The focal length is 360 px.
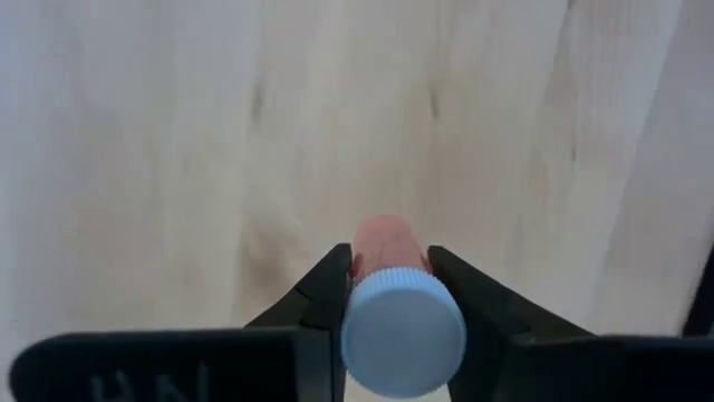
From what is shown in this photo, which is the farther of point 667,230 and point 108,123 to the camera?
point 108,123

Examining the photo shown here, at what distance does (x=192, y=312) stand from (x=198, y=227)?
0.170 ft

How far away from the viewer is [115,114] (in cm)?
19.2

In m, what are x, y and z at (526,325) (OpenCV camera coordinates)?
(0.028, 0.020, 0.060)

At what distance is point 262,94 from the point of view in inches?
7.14

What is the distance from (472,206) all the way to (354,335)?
12.7 centimetres

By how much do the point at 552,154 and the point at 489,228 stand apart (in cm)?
4.6

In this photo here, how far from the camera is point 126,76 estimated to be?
0.616 feet

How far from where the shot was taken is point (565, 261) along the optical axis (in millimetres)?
180

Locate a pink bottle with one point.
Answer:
[385, 248]

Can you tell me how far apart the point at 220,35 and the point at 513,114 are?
14.9 centimetres

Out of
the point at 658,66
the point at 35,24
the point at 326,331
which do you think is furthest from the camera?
the point at 35,24

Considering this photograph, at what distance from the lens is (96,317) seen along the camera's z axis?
21.8cm

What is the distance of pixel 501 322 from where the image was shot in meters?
0.062

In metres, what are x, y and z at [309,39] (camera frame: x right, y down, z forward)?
(-0.024, -0.080, 0.174)

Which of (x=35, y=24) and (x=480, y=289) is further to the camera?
(x=35, y=24)

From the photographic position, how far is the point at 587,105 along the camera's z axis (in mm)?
166

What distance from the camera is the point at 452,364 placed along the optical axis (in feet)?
0.231
